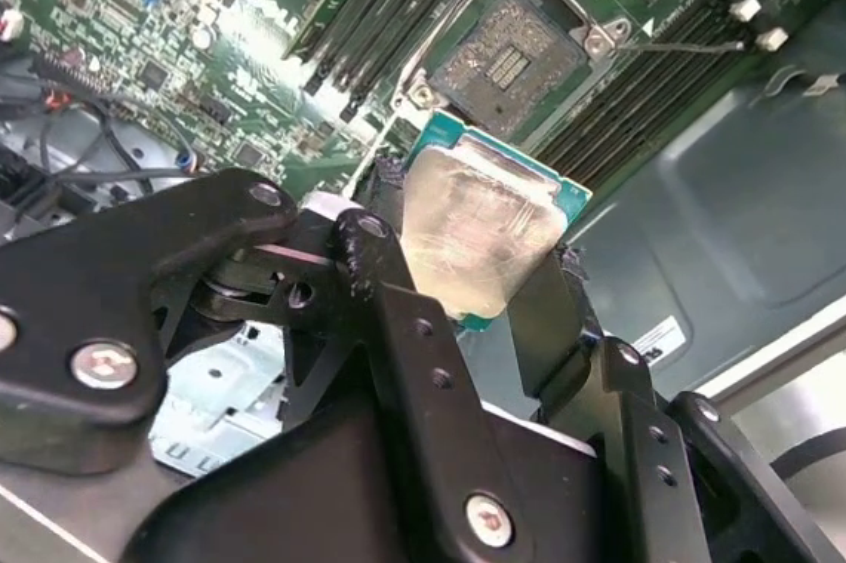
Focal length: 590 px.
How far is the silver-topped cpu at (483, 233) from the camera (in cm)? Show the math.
True span ≈ 4.0 cm
Endpoints: (403, 187), (536, 264)
Apparent span = √((536 − 403)² + (264 − 187)²) = 154 px
Depth = focal length × true span / apparent span = 590 × 4.0 / 154 = 15.3 cm
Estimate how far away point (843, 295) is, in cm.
17.3
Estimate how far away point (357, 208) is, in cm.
11.8
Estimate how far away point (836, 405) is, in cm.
33.0
